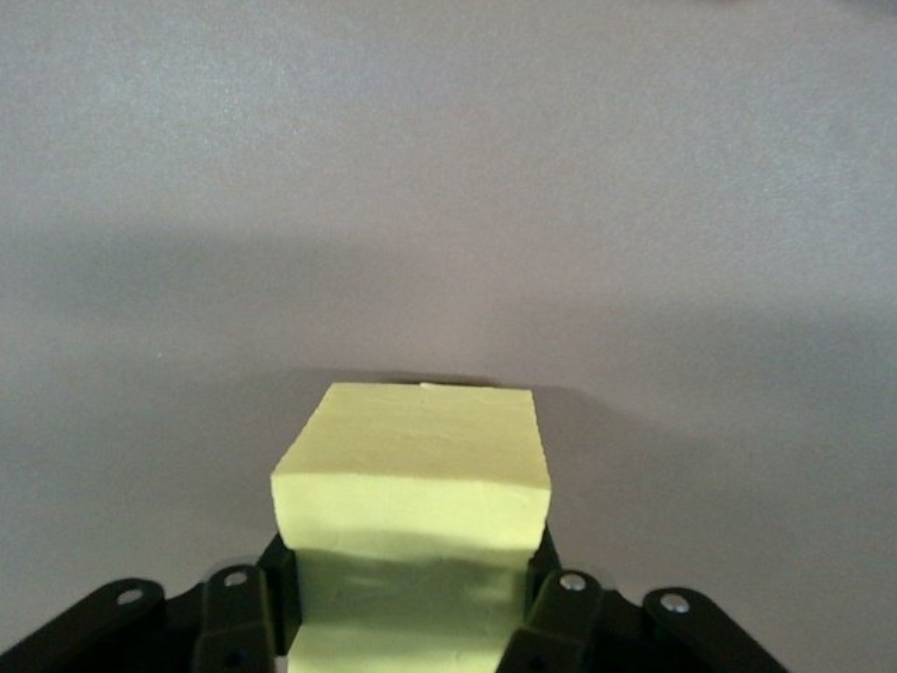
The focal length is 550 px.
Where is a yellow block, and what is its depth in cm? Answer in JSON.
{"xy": [412, 490], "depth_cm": 11.9}
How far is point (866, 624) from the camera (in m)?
0.208
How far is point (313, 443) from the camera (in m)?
0.131
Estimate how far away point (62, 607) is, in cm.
24.1
